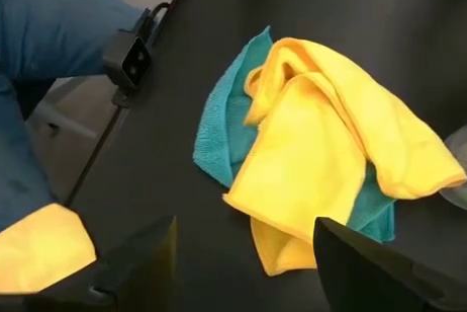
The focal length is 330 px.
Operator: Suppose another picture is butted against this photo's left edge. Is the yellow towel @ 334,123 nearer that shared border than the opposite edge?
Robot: no
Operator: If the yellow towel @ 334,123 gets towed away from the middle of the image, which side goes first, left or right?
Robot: right
